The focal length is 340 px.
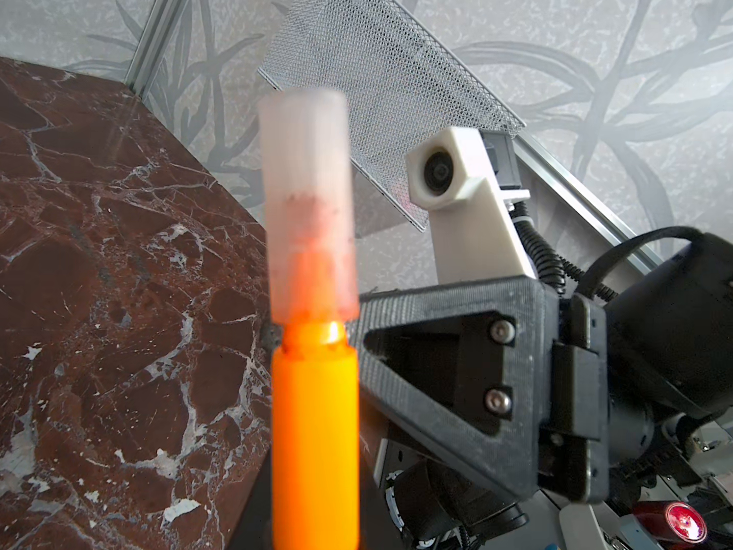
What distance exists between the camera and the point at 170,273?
37.7 centimetres

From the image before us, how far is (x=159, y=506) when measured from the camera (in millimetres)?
234

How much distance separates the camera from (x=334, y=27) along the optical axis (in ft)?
1.768

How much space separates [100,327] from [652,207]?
2.404ft

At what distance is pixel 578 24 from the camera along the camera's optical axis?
0.518 metres

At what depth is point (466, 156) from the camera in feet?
0.531

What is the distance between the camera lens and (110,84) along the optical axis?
21.41 inches

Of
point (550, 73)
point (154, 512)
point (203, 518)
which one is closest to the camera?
point (154, 512)

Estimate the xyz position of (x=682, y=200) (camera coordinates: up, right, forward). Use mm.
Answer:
(102, 449, 567)

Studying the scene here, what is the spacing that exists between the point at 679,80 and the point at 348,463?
0.684 m

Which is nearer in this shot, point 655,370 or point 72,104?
point 655,370

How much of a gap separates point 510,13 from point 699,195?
36.3cm

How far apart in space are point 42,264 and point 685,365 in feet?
1.443

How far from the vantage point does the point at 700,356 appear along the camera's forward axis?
6.40 inches

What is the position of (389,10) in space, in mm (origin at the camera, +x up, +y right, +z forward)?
(366, 32, 508)

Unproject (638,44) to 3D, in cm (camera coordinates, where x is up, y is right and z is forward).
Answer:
(29.4, 36.3, 51.6)

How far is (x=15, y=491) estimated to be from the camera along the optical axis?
182mm

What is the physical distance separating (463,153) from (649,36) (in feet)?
1.782

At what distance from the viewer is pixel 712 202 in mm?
562

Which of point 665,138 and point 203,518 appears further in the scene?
point 665,138

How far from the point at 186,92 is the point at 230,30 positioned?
144mm

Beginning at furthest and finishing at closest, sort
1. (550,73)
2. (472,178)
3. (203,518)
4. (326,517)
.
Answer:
(550,73) → (203,518) → (472,178) → (326,517)
